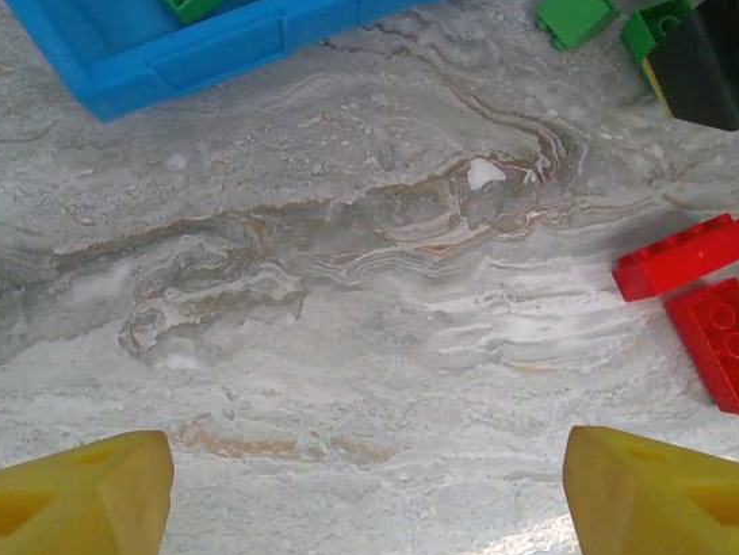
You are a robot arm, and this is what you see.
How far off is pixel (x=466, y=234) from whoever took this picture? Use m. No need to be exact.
About 0.30 m from the camera.

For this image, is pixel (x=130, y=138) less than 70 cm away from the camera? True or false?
true

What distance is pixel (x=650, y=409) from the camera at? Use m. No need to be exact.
The camera is 0.29 m from pixel (x=650, y=409).

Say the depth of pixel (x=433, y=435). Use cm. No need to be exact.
It's 29 cm away.

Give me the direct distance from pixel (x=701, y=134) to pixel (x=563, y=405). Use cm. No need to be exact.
18 cm

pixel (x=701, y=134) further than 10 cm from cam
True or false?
true

